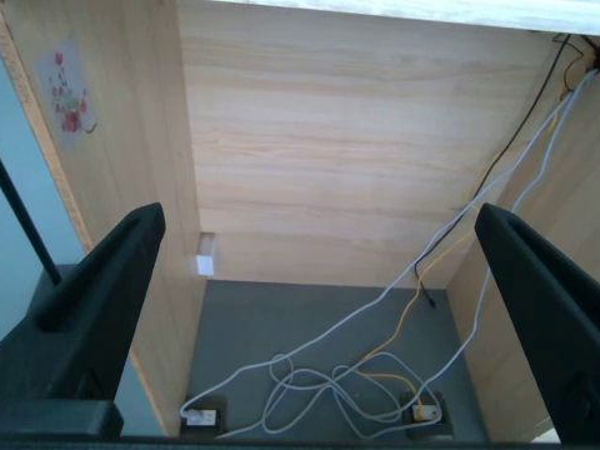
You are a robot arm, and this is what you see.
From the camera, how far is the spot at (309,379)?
about 107.8 cm
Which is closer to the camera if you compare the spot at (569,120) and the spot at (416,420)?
the spot at (569,120)
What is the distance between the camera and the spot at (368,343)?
about 115.7 cm
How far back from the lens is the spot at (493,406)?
about 102.9 cm
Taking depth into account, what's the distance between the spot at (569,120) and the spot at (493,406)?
about 67.3 cm
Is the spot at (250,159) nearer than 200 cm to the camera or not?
yep
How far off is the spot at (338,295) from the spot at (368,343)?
about 16.4 cm
